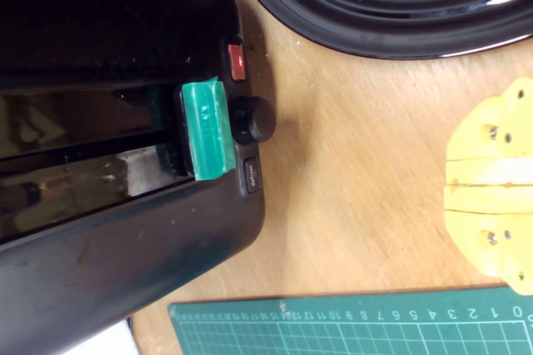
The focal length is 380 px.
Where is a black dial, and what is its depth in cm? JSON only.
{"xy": [253, 120], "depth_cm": 26.0}
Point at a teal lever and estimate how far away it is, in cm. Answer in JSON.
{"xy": [205, 131], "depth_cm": 23.4}
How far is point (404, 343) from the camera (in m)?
0.28
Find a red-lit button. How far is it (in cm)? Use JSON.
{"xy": [236, 62], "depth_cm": 27.1}
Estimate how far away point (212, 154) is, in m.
0.24
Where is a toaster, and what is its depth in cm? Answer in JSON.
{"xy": [87, 255], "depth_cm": 19.6}
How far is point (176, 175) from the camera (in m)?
0.23
